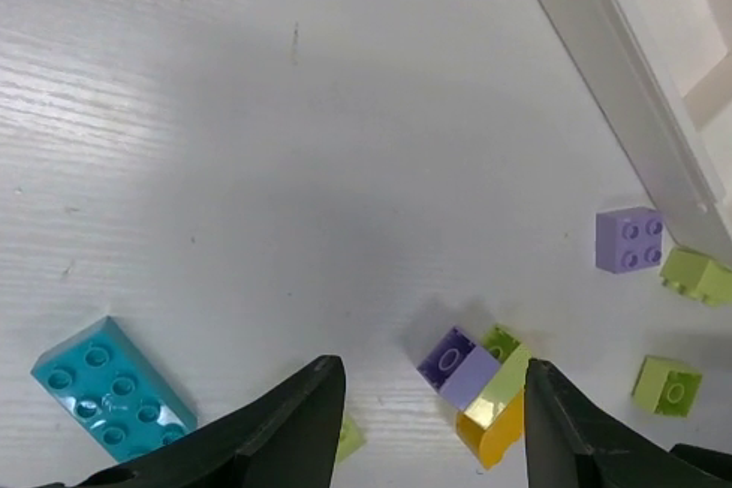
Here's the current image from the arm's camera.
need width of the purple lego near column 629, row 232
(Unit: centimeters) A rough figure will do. That'd be about 4 cm.
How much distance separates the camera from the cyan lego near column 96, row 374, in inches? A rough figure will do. It's about 9 in away.
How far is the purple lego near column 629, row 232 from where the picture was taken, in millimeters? The camera is 320 mm from the purple lego near column 629, row 232.
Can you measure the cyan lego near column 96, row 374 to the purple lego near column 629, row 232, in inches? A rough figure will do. It's about 10 in.
